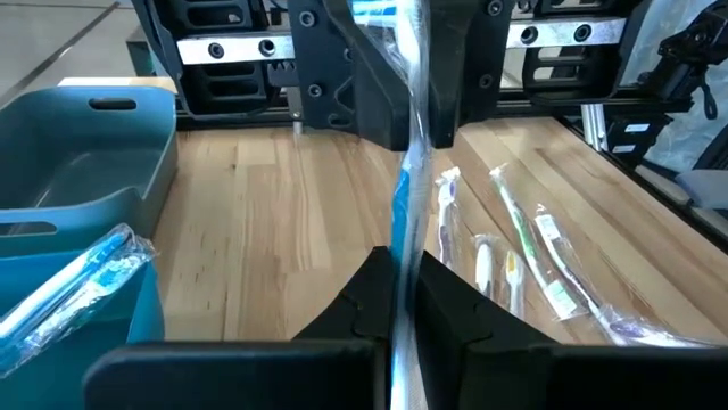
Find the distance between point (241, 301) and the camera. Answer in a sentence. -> Point (241, 301) is at a depth of 29.6 cm.
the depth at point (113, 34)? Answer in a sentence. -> Relative to the camera, point (113, 34) sits at a depth of 314.8 cm.
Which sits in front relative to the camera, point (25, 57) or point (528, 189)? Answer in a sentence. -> Checking point (25, 57) against point (528, 189), the one with less depth is point (528, 189).
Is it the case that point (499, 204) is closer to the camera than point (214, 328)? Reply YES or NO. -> NO
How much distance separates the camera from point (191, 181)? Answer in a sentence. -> Point (191, 181) has a depth from the camera of 40.6 cm.
